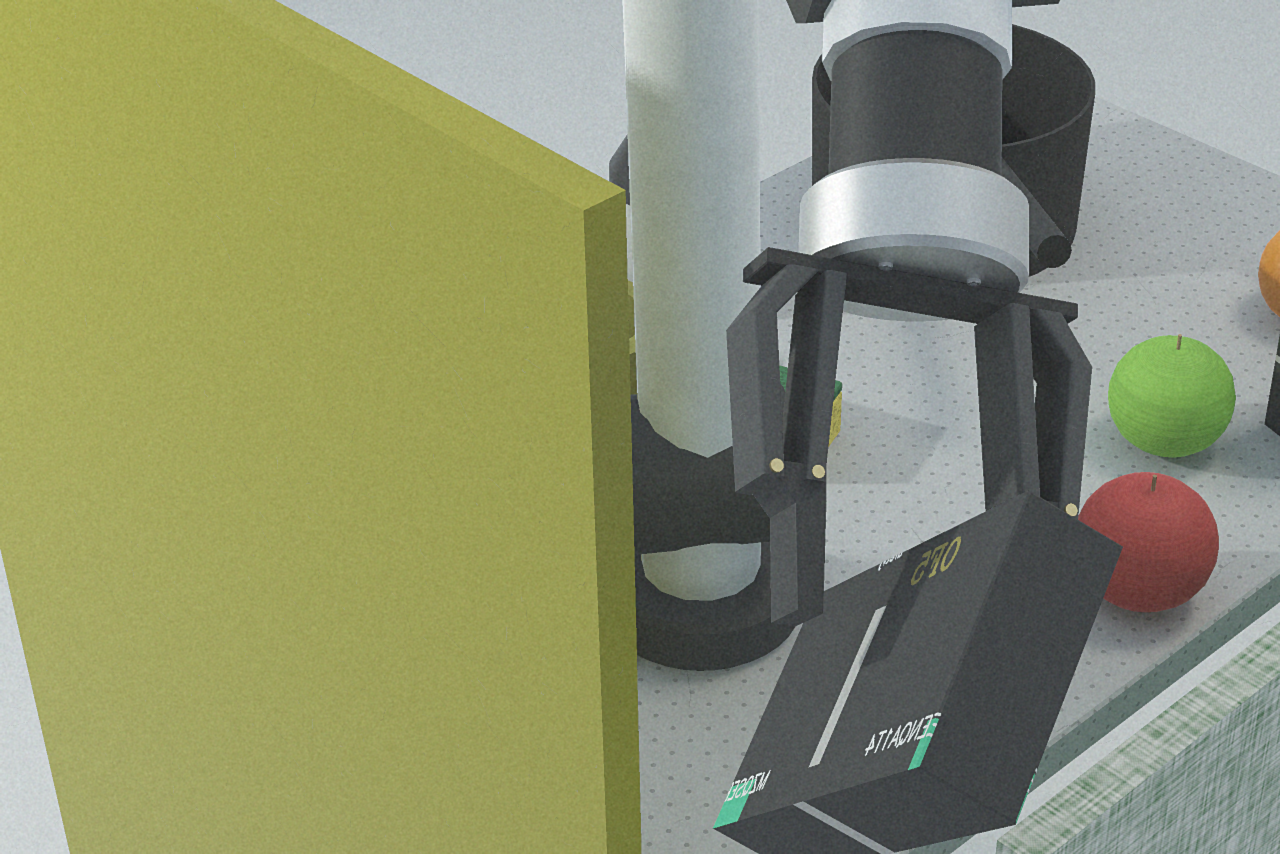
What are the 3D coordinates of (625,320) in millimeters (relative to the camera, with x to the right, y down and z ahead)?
(-5, -39, 872)

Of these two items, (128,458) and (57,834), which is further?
(57,834)

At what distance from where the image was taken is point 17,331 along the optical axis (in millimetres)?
1281

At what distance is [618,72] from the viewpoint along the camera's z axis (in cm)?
347.2

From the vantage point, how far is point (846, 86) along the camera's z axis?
84.8 centimetres

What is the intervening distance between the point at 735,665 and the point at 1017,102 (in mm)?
613

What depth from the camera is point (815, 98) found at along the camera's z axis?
5.483 feet

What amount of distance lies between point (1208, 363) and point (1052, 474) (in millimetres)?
672

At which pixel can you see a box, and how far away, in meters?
[924,690], 0.729 meters

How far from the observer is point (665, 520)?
129.7 centimetres

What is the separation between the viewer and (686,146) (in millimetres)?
1202

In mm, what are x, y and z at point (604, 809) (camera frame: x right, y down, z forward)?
(-15, 162, 1005)

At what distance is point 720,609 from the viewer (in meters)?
1.34

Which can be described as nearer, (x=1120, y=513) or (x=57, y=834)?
(x=1120, y=513)

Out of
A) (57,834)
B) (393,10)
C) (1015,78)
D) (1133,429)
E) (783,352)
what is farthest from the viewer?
(393,10)

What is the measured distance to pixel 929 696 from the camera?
72.2 centimetres

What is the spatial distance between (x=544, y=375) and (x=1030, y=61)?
94.8 cm

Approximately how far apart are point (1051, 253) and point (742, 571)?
292 mm
